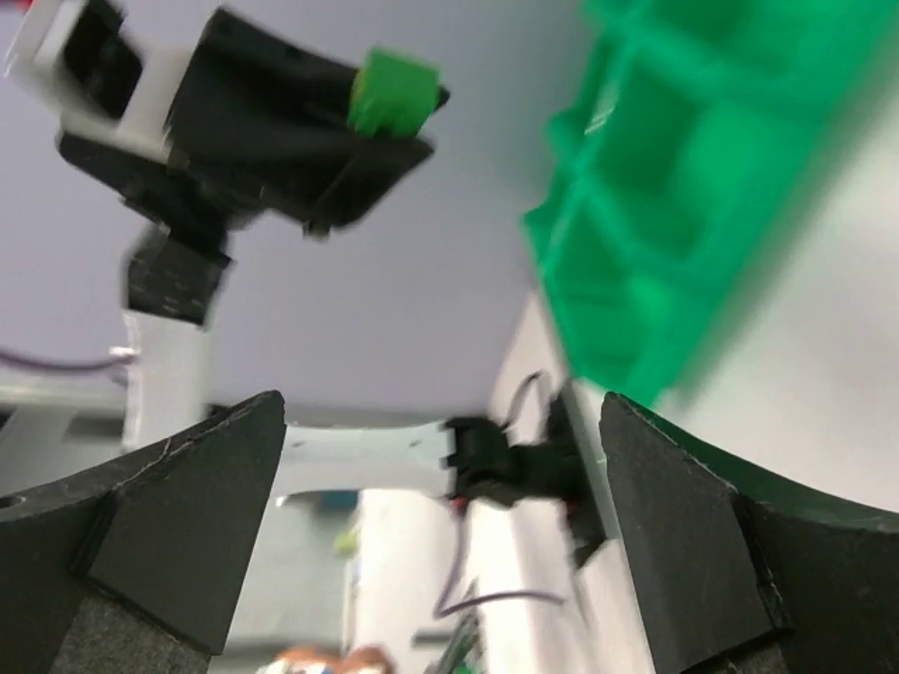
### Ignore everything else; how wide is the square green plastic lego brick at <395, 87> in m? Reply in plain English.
0.037 metres or so.

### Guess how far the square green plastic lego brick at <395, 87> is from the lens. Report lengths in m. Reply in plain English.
Close to 0.244 metres.

